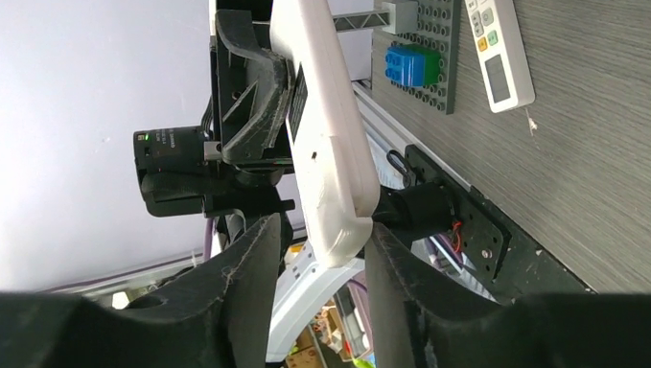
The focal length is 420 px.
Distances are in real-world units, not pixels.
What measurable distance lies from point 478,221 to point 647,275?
0.169m

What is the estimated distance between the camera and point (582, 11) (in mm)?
278

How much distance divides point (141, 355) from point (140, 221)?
745 millimetres

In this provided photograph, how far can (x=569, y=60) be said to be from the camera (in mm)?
296

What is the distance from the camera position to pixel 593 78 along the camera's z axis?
0.921 ft

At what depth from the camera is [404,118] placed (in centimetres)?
56.5

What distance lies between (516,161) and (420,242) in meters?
0.244

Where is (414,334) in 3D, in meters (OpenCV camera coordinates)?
(0.014, 0.023, 0.063)

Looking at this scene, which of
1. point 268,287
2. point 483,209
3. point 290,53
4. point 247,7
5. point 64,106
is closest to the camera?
point 268,287

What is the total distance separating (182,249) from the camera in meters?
0.788

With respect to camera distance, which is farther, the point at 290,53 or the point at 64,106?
the point at 64,106

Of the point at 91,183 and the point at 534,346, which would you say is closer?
the point at 534,346

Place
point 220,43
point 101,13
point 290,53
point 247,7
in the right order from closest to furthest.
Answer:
point 290,53
point 220,43
point 247,7
point 101,13

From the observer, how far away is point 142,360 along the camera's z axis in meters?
0.047

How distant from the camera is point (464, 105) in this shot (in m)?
0.430

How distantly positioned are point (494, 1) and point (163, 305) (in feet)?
1.143

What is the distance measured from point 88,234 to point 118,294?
0.431 ft

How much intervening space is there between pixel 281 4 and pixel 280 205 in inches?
7.94

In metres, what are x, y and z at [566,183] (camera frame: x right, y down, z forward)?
(0.191, 0.000, 0.325)

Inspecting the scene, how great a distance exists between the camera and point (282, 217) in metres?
0.367

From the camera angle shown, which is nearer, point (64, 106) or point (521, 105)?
point (521, 105)

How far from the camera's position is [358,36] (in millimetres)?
671

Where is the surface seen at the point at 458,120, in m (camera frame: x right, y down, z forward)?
(0.144, -0.069, 0.445)
